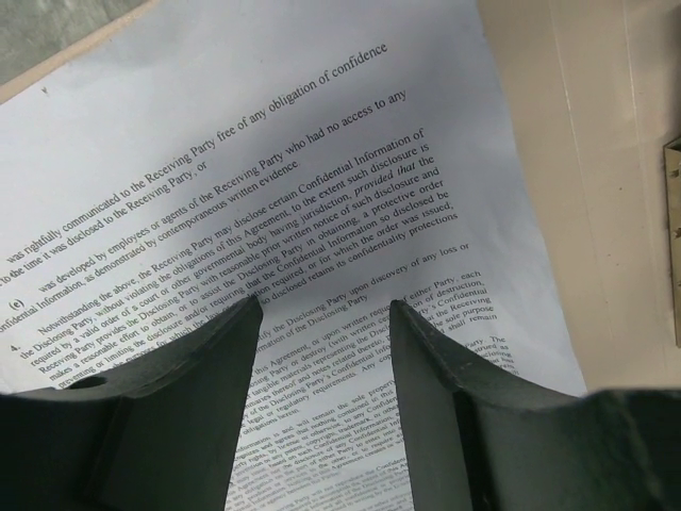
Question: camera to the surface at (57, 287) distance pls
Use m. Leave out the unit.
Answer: 0.14

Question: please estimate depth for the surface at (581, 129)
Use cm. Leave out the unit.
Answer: 13

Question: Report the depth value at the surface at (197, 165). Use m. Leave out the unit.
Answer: 0.13

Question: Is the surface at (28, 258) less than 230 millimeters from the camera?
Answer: yes

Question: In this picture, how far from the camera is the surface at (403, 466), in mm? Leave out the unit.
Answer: 199

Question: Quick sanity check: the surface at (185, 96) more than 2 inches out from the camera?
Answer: yes

